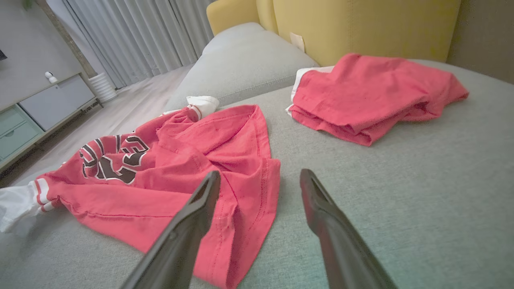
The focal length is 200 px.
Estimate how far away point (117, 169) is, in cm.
27.3
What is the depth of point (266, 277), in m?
0.148
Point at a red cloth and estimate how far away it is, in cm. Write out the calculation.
Location: (377, 91)
Edges: (301, 79), (438, 117)
Apparent size = √((438 − 301)² + (117 − 79)²) = 142 px
Actual size ≈ 16.9 cm
Depth = focal length × actual size / apparent size = 200 × 16.9 / 142 = 23.8 cm
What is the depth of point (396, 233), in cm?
14.6
